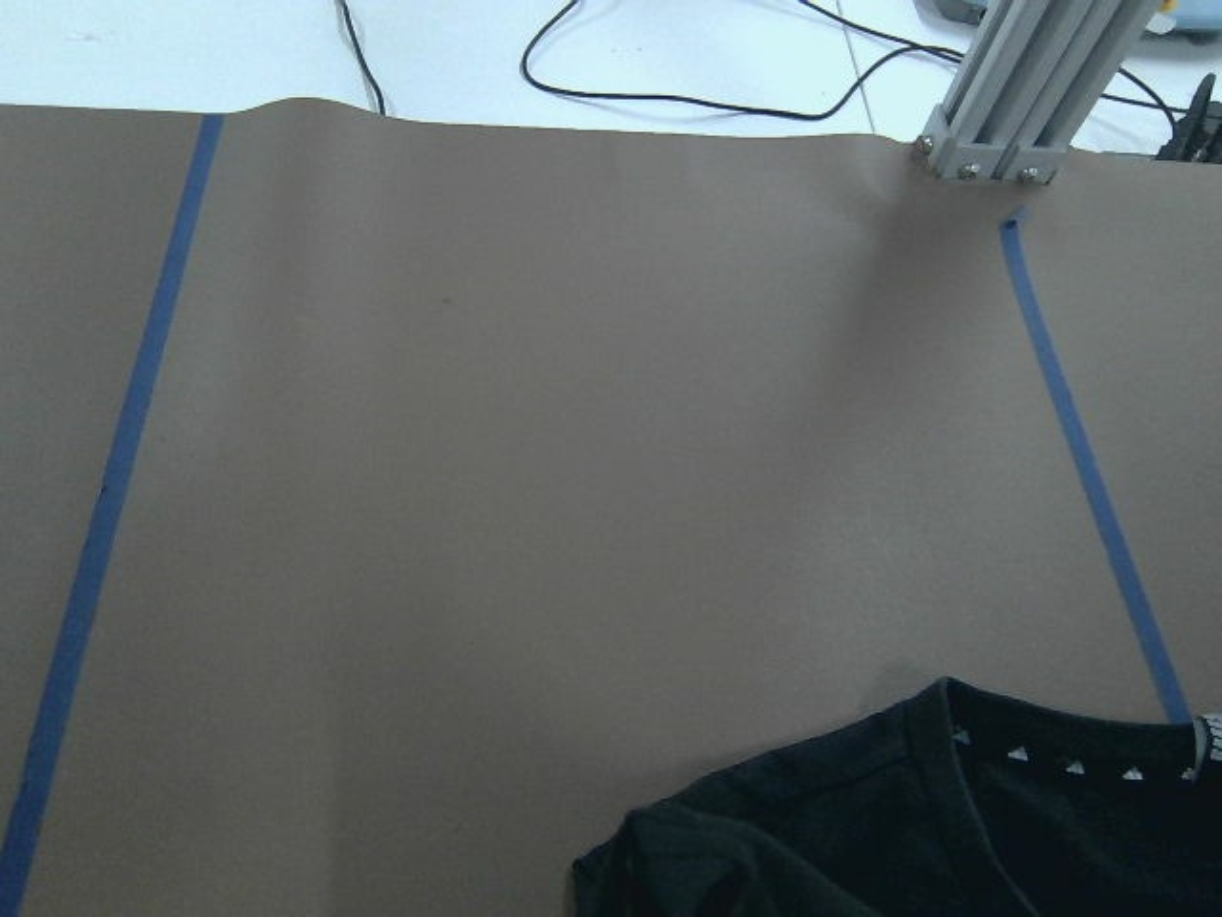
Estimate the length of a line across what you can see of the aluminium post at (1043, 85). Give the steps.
Physical size ≈ 6.8 cm
Edge pixels: (973, 42), (1089, 113)
Size in the image = sqrt((1089 - 973)^2 + (113 - 42)^2) = 136 px
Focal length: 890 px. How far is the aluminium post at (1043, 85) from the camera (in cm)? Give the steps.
Depth = focal length * physical size / size in the image = 890 * 6.8 / 136 = 44.5 cm
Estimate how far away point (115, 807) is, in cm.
28.5
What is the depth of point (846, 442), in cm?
38.0
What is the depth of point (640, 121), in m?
0.630
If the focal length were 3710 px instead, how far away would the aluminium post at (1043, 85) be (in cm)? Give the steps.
Depth = focal length * physical size / size in the image = 3710 * 6.8 / 136 = 185.5 cm
